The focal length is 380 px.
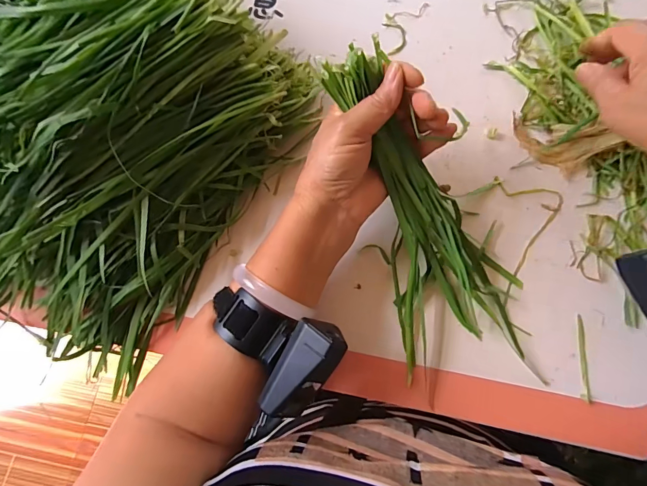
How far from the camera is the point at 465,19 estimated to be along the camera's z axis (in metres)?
0.408

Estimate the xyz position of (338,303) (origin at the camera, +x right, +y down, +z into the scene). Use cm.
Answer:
(1.3, 5.3, 33.2)

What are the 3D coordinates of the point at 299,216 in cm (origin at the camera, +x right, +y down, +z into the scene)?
(-1.7, -1.9, 27.6)

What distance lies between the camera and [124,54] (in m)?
0.260

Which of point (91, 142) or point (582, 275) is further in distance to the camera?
point (582, 275)

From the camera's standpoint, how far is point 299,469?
224 millimetres

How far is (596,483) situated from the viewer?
65.8 cm

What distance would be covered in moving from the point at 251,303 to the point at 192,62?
0.588 ft

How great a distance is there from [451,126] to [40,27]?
1.018 ft

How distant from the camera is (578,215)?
349 mm

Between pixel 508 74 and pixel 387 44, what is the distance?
0.127 m

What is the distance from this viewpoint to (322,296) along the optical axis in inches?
13.05

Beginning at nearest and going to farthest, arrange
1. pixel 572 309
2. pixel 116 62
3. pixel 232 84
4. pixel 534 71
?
pixel 116 62 → pixel 232 84 → pixel 572 309 → pixel 534 71

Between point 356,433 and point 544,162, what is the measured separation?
0.973ft

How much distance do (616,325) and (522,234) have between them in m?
0.107

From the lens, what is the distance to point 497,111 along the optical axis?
1.230ft

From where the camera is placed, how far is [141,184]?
288 mm

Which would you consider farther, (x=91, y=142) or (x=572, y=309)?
(x=572, y=309)

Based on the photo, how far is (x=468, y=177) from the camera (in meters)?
0.360

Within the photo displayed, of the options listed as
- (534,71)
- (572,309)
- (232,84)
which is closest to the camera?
(232,84)

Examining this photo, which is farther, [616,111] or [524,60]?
[524,60]

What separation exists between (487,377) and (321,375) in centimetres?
16.1

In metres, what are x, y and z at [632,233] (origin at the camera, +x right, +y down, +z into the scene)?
(0.280, -0.009, 0.344)
